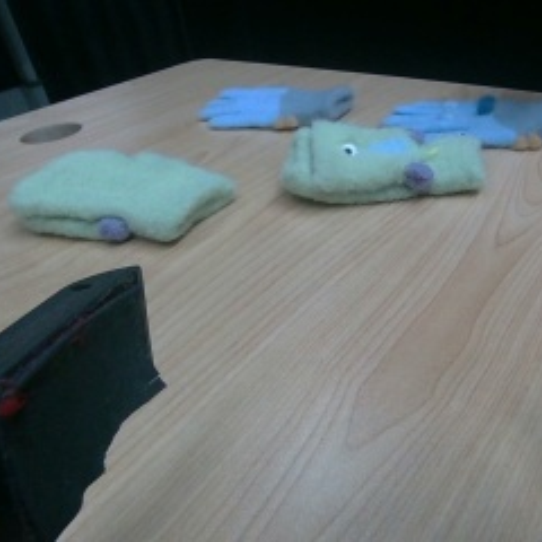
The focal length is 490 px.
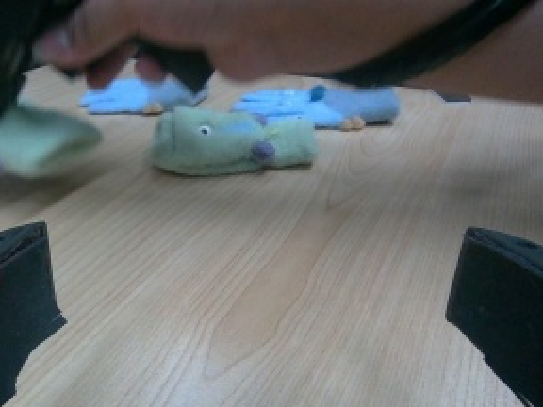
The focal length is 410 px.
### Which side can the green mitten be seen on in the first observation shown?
right

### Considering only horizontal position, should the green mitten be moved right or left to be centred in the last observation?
right

